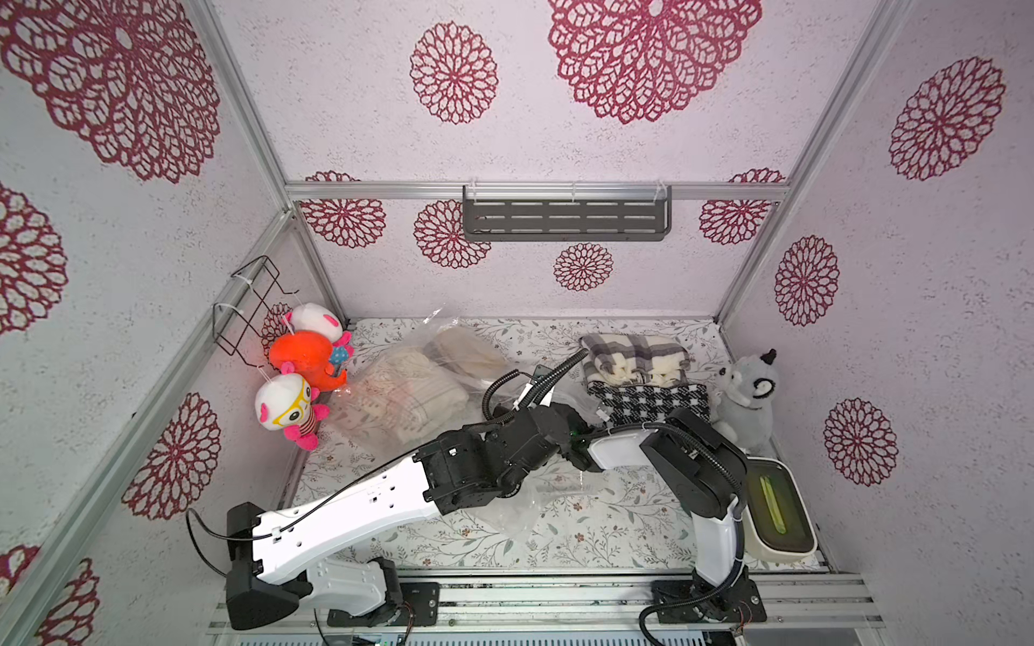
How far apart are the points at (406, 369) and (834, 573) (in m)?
1.038
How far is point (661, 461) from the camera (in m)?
0.543
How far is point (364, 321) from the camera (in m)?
1.244
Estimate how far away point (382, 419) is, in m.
0.982
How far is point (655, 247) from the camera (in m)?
1.098
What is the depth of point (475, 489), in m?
0.436
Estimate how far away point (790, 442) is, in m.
0.993
